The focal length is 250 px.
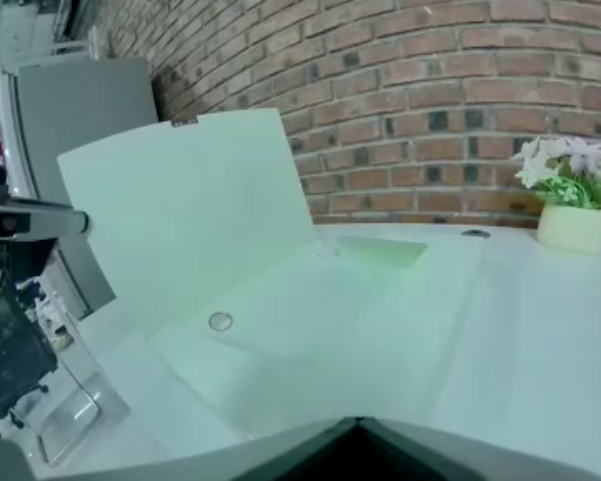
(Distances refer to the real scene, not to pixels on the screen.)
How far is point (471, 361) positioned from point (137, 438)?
323mm

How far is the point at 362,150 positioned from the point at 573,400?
62.5cm

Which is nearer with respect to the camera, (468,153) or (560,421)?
(560,421)

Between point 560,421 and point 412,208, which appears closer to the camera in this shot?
point 560,421

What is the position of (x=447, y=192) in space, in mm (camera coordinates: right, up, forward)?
(328, 124, 523)

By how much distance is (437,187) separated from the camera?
533 millimetres

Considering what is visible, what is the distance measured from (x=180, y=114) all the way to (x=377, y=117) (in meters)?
0.789

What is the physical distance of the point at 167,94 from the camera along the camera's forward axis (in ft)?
3.217

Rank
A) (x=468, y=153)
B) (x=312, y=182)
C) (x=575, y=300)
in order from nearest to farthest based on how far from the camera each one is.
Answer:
(x=575, y=300) → (x=468, y=153) → (x=312, y=182)

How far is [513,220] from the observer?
1.452ft

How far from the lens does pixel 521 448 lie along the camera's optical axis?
3.41 inches

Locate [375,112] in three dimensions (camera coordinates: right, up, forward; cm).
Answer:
(16.3, 30.7, 56.4)

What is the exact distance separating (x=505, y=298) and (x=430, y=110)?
0.440 metres

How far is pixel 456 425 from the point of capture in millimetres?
124

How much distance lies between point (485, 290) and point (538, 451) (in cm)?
21.3

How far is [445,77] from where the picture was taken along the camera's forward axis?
1.466 feet

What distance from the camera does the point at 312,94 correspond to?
642 mm

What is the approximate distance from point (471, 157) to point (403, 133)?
16.1 centimetres

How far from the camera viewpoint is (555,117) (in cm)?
33.4

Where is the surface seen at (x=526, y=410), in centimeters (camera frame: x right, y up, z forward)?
(16.3, -11.9, 10.9)

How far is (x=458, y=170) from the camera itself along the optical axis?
0.492 metres

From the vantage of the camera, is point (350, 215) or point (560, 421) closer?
point (560, 421)

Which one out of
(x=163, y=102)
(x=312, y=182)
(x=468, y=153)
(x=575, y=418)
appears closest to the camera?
(x=575, y=418)
